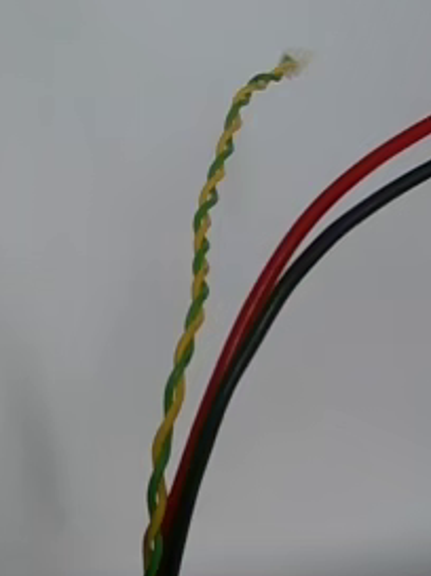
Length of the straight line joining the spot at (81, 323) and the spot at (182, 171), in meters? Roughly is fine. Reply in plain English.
Between the spot at (81, 323) and the spot at (182, 171), the distance is 0.04 m.
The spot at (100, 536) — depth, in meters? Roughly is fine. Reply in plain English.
Looking through the camera, the spot at (100, 536) is about 0.21 m away.
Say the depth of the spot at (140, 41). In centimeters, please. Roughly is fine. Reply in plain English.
In camera coordinates, the spot at (140, 41) has a depth of 19 cm.
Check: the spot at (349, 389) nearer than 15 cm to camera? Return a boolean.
false
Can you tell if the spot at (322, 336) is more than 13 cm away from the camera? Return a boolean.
true
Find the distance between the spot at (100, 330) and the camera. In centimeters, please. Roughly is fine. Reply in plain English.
The spot at (100, 330) is at a depth of 20 cm.
